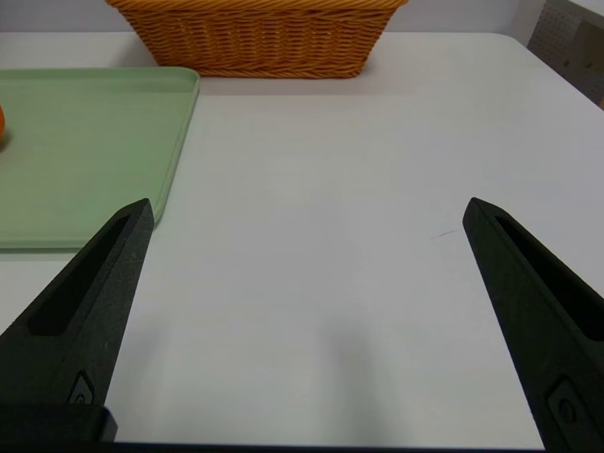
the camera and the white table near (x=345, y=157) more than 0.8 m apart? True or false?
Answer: False.
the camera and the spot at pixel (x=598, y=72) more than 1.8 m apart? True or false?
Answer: False.
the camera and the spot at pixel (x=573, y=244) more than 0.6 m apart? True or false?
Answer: False.
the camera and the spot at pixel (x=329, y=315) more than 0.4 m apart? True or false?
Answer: False.
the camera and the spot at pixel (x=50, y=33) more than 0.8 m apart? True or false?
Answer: False.
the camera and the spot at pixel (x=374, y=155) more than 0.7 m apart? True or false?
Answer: False.
